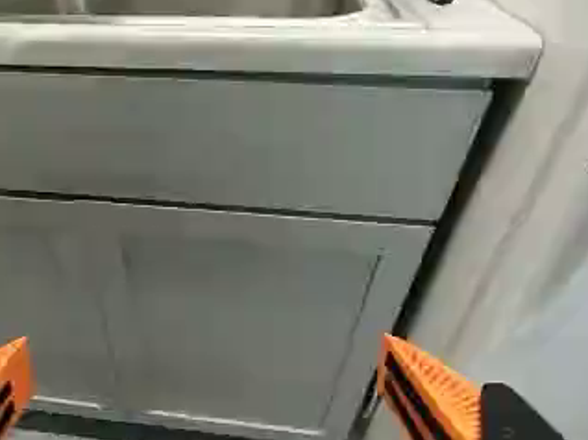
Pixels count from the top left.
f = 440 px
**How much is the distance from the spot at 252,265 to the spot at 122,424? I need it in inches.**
Roughly 23.5 in in a straight line.

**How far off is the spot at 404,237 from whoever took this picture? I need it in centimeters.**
About 58.3 cm.

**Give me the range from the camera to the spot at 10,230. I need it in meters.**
Looks like 0.580 m.

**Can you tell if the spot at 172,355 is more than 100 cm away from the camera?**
No

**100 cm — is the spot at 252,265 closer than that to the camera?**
Yes

